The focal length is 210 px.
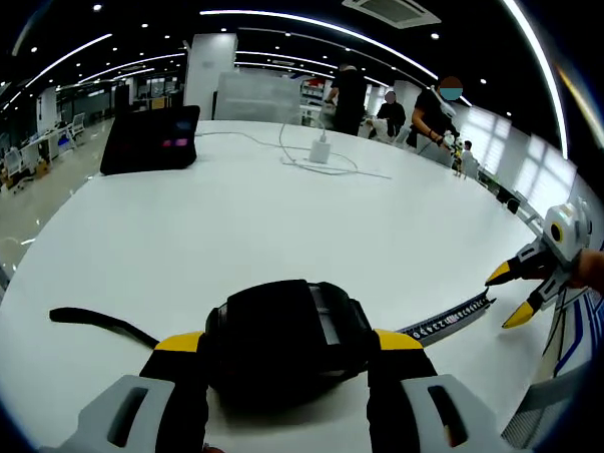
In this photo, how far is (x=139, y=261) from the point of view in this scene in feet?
0.570

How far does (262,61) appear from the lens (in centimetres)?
479.3

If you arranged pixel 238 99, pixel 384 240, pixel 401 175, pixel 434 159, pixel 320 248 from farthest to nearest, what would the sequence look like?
1. pixel 434 159
2. pixel 238 99
3. pixel 401 175
4. pixel 384 240
5. pixel 320 248

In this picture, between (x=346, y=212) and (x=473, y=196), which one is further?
(x=473, y=196)

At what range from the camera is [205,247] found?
213mm

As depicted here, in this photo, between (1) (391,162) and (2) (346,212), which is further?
(1) (391,162)

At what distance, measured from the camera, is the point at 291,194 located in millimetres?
344

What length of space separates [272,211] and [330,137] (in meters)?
0.698

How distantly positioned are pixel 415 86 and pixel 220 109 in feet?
20.186

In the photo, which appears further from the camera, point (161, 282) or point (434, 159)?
point (434, 159)

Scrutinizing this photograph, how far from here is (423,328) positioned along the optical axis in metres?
0.163

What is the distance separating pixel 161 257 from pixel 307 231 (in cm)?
17.7

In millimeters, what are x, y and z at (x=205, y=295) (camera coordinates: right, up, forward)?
(-84, -60, 166)

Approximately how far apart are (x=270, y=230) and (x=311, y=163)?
293mm

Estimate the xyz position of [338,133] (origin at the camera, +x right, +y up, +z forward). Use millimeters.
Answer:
(188, 478, 1011)

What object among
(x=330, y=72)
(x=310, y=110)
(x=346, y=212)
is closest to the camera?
(x=346, y=212)

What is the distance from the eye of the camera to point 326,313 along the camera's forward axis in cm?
8.0

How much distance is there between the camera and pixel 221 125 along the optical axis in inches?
29.98

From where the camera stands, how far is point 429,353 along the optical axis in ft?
0.487

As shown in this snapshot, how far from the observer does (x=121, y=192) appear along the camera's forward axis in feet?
0.876

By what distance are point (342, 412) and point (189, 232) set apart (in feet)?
0.783

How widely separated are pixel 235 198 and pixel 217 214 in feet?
0.162

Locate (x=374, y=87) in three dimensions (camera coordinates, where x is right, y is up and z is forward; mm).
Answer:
(2279, 4336, 5316)
